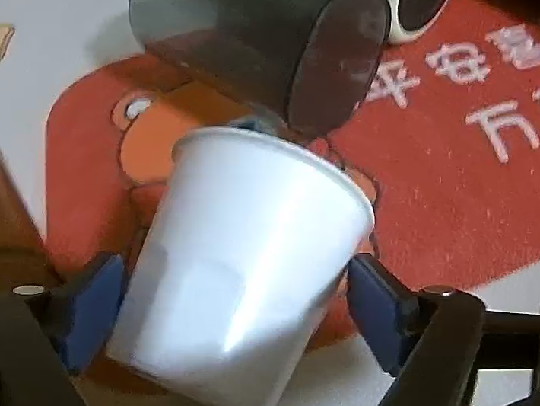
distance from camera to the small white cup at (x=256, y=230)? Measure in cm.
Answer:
approximately 13.3 cm
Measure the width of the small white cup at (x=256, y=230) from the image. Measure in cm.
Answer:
approximately 5.0 cm
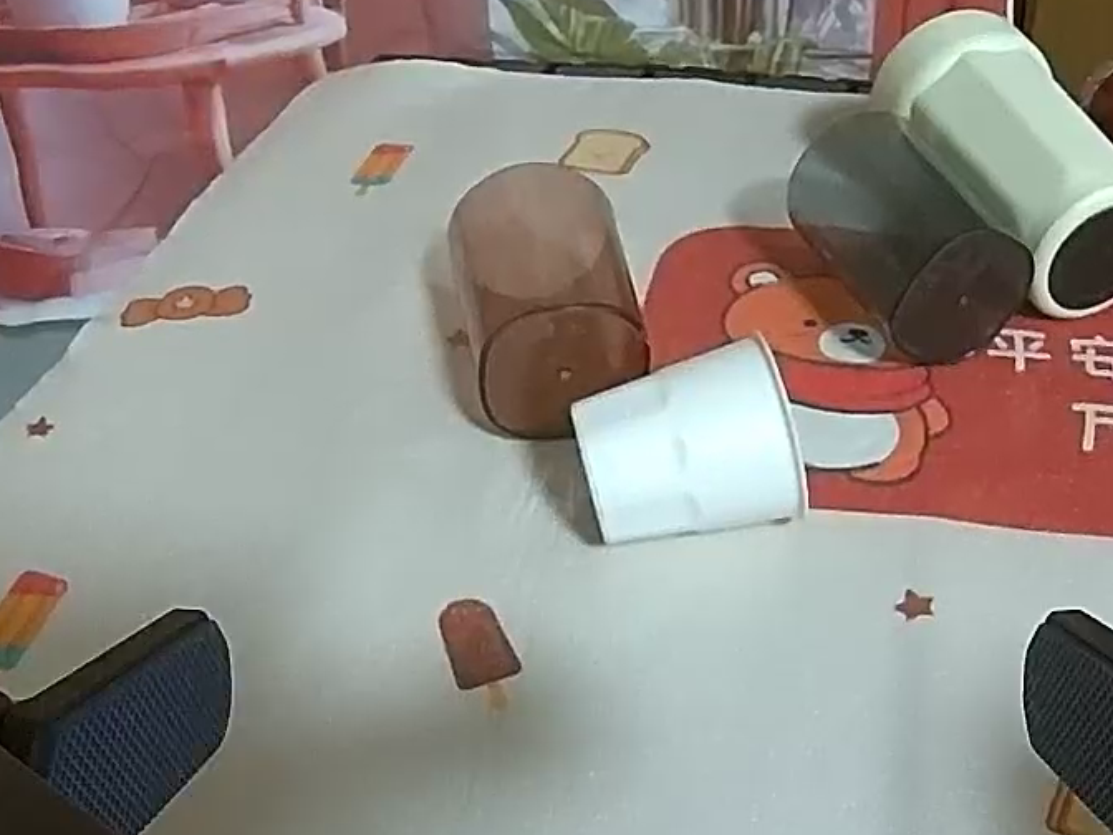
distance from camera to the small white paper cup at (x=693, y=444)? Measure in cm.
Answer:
approximately 38.0 cm
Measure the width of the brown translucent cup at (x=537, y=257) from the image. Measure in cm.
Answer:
approximately 6.0 cm
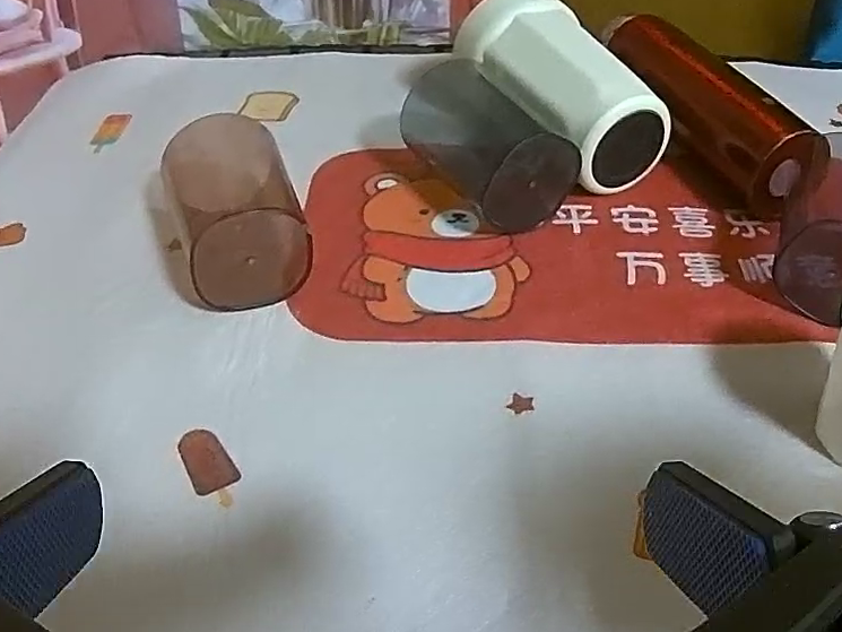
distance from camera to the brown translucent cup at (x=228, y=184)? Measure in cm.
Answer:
approximately 40.8 cm
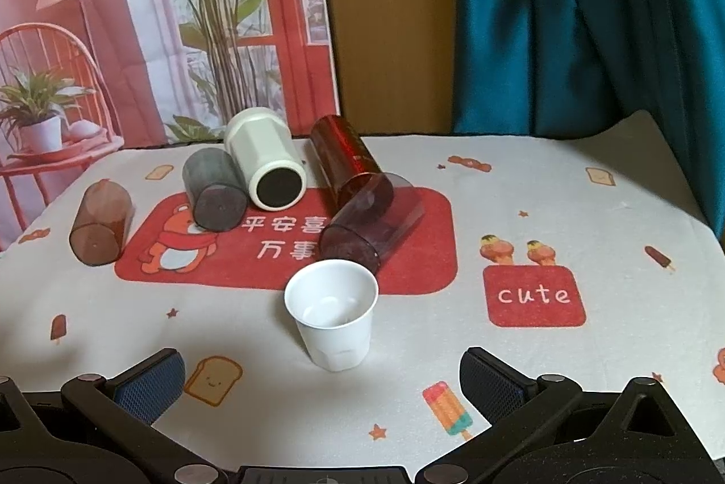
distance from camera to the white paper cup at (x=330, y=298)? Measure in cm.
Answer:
approximately 32.0 cm
